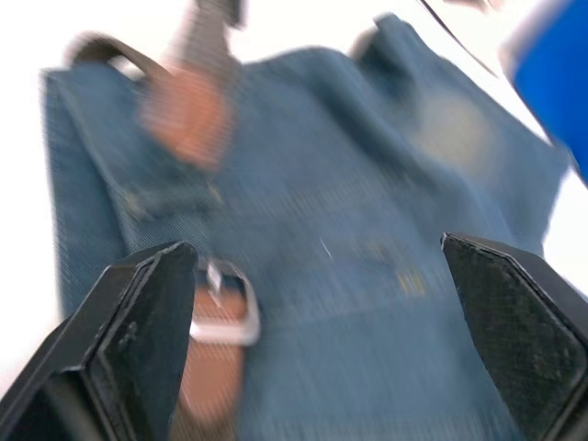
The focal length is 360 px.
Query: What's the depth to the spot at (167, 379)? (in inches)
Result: Estimated at 3 inches.
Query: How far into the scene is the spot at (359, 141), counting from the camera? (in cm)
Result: It's 29 centimeters away.
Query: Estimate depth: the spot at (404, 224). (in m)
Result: About 0.27 meters from the camera.
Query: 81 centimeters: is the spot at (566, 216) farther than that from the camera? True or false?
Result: false
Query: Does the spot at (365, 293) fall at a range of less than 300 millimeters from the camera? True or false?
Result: true
